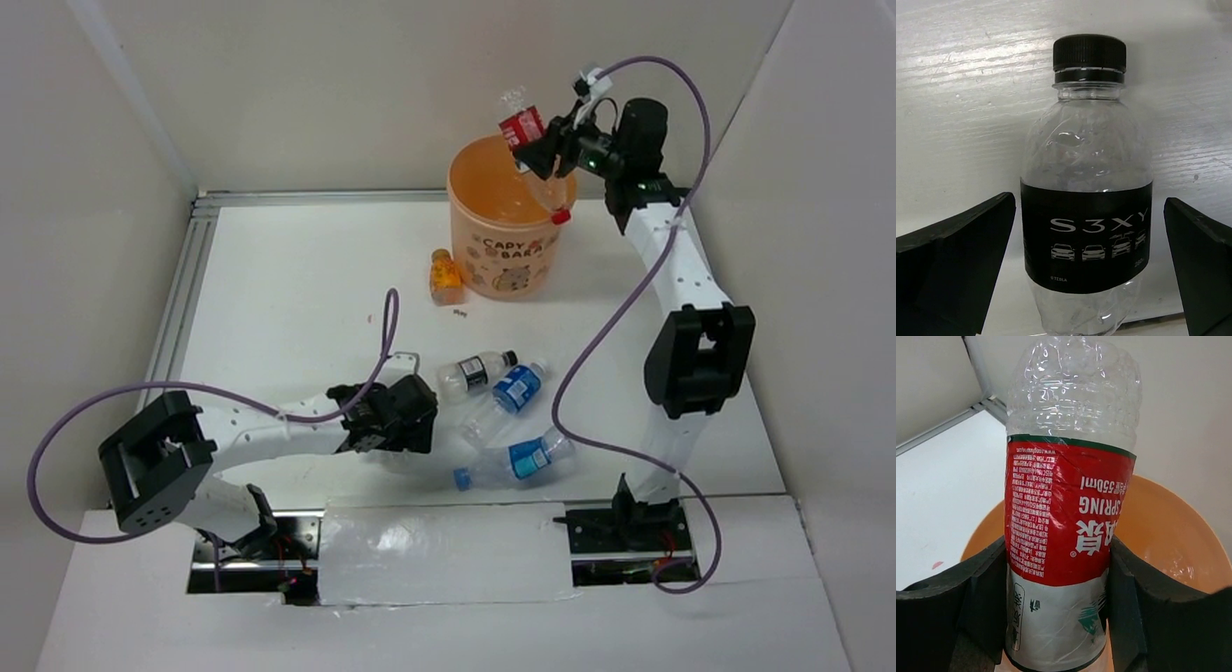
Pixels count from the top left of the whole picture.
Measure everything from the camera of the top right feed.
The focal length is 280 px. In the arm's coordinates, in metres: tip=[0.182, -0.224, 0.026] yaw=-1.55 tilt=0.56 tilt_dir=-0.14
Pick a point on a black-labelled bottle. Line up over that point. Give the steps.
Black-labelled bottle: pixel (1085, 154)
Where the gripper would land: (1087, 201)
Offset right in the image ≈ -0.002 m
Offset up in the image ≈ 0.035 m
Image right, in the arm's axes = (cos(yaw), sin(yaw)) = (cos(-1.55), sin(-1.55)) = (0.021, -1.000)
Image up, in the arm's axes = (-sin(yaw), cos(yaw)) = (1.000, 0.021)
Move = offset right * image right + offset up * image up = -0.002 * (0.021, -1.000) + 0.035 * (1.000, 0.021) = (0.035, 0.003) m
Target = tip + move = (0.182, -0.224) + (0.035, 0.003) = (0.217, -0.221) m
Length of the move = sqrt(0.035^2 + 0.003^2) = 0.035 m
Lined up already (within 0.02 m)? 0.035 >= 0.02, so no
